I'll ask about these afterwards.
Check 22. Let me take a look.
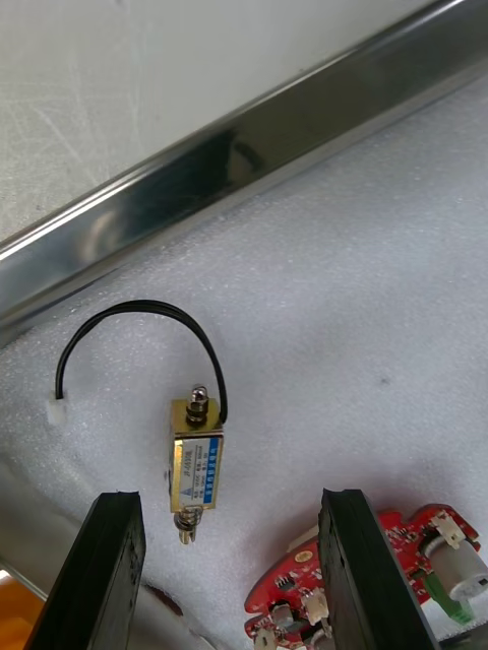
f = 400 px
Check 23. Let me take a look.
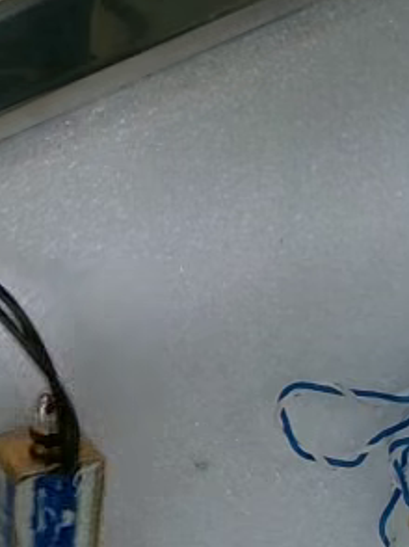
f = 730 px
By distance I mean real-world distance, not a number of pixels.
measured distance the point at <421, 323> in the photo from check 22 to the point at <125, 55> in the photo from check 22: 10.4 centimetres
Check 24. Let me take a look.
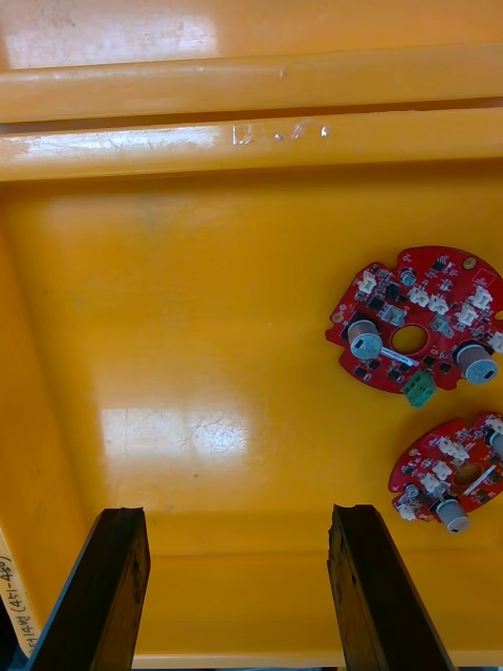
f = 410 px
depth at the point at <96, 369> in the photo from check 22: 11.2 centimetres
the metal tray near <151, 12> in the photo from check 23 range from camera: 8.2 centimetres
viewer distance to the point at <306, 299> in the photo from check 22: 11.1 centimetres
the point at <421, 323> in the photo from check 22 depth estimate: 11.8 centimetres
